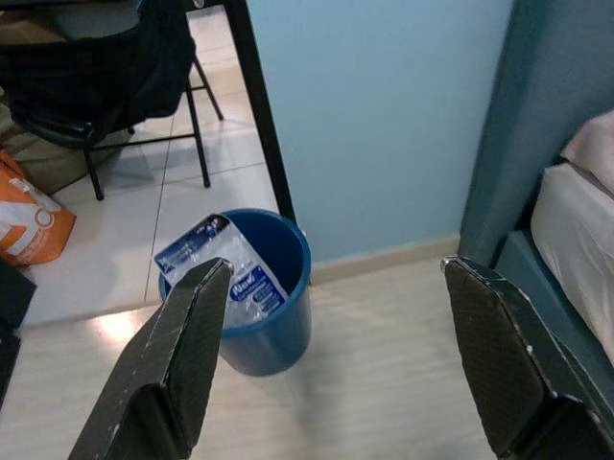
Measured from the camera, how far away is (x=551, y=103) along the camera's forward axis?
598 millimetres

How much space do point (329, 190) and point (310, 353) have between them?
1.209 ft

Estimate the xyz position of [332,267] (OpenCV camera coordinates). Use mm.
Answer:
(50, 90, 964)

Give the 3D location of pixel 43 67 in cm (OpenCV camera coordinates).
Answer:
(-58.2, -35.6, 85.1)

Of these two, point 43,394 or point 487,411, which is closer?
point 487,411

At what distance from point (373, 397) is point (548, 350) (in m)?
0.810

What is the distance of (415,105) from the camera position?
26.48 inches

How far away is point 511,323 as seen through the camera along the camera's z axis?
0.249 ft

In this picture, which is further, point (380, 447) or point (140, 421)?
point (380, 447)

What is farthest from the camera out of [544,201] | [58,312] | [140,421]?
[58,312]

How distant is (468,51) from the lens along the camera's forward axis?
2.002ft

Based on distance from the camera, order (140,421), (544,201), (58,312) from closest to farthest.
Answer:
(140,421)
(544,201)
(58,312)

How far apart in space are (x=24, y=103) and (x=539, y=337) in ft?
3.755

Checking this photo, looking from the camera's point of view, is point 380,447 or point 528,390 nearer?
point 528,390

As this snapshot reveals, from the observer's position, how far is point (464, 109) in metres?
0.693

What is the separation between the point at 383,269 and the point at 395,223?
0.155 m

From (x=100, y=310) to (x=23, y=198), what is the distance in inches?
14.76

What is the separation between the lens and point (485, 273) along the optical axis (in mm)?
91

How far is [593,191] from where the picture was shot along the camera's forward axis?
23.36 inches

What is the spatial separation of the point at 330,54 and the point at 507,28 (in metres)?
0.271

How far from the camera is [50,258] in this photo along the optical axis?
115.6cm

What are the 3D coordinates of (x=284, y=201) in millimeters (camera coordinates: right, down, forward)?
(-55, -59, 796)

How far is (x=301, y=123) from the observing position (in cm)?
66.7
